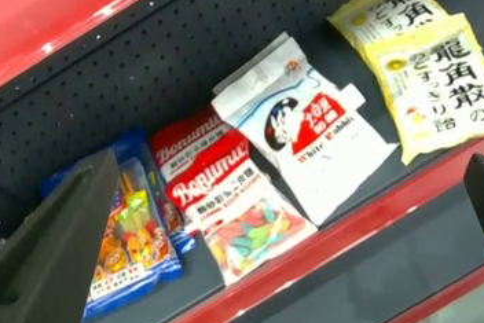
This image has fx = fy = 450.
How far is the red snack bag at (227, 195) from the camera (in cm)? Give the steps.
Actual size ≈ 16.4 cm
Endpoints: (198, 154), (271, 257)
Size in the image = √((271 - 198)² + (257 - 154)²) = 126 px
Distance from the camera = focal length × actual size / size in the image = 450 × 16.4 / 126 = 58.6 cm
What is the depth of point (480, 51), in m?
0.561
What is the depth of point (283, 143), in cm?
56.3
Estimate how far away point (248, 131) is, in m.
0.581
